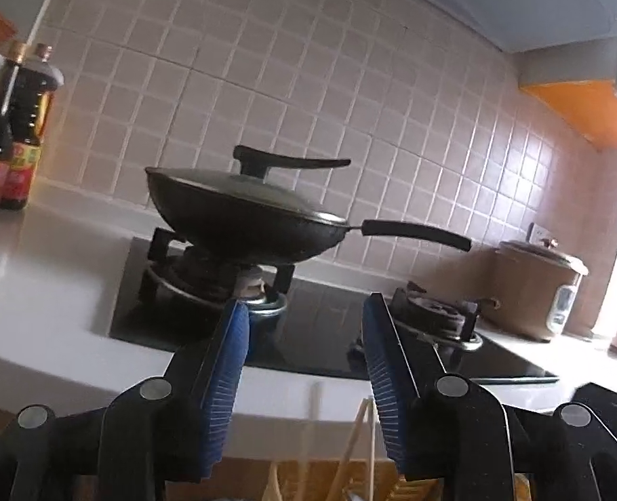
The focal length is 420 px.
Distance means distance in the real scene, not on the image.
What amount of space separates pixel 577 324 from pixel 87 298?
1502 mm

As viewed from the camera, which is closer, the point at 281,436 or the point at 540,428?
the point at 540,428

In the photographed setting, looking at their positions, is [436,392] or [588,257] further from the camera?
[588,257]

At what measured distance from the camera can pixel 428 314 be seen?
2.437ft

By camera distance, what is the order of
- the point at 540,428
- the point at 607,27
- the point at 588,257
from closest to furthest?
the point at 540,428 < the point at 607,27 < the point at 588,257

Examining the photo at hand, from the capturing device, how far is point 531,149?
1149 mm

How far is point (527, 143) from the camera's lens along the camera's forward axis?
1.137 metres

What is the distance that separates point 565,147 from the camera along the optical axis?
47.56 inches

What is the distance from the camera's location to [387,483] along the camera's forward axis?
0.257 meters

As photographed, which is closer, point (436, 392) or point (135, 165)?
point (436, 392)

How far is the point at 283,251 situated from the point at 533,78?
0.986 metres

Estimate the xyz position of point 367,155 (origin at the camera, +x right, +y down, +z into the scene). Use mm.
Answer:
(141, -224, 963)

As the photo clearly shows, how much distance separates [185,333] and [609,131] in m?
1.406

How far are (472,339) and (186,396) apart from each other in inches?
29.70

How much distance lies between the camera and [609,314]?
122.1cm

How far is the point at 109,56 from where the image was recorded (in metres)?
0.711

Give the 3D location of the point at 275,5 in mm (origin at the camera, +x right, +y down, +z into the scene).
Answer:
(-73, -534, 799)

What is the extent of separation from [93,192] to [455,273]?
3.127 feet

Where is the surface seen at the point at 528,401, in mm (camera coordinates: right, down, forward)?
(318, 228, 520)

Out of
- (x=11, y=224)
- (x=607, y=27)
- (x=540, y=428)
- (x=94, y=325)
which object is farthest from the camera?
(x=607, y=27)

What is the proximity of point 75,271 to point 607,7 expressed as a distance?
108.8 cm

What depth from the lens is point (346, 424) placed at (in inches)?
14.20

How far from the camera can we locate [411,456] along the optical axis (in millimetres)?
74
